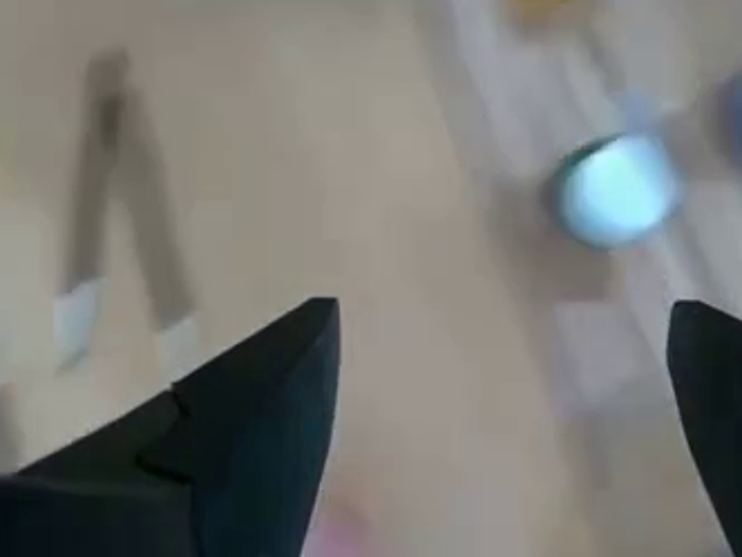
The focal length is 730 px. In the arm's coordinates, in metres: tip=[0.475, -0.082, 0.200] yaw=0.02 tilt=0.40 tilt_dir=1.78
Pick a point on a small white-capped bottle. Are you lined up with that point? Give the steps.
Small white-capped bottle: pixel (615, 189)
Spot straight below the gripper: (506, 264)
Gap right in the picture ≈ 0.031 m
Gap up in the picture ≈ 0.026 m
Picture right, in the arm's axes = (cos(yaw), sin(yaw)) = (cos(0.02), sin(0.02)) = (1.000, 0.020)
Picture up, in the arm's axes = (-sin(yaw), cos(yaw)) = (-0.020, 1.000)
Move = gap right · picture right + gap up · picture up = 0.031 · (1.000, 0.020) + 0.026 · (-0.020, 1.000) = (0.030, 0.027) m
New position = tip + move = (0.475, -0.082) + (0.030, 0.027) = (0.505, -0.055) m
Distance to move = √(0.030² + 0.027²) = 0.040 m
Lined up (within 0.02 m)? 0.040 ≥ 0.02, so no
